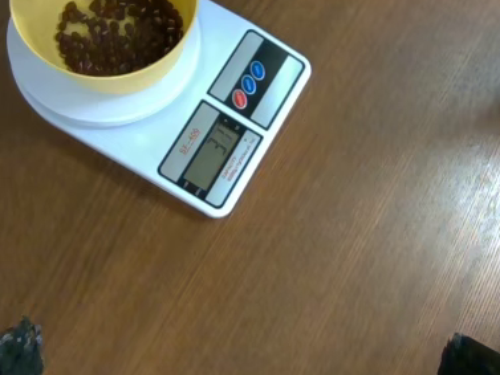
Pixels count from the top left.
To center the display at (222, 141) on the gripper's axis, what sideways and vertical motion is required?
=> 0.8 inches left, 1.2 inches down.
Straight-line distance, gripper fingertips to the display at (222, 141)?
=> About 9.8 inches.
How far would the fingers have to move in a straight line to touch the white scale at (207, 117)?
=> About 10.2 inches.
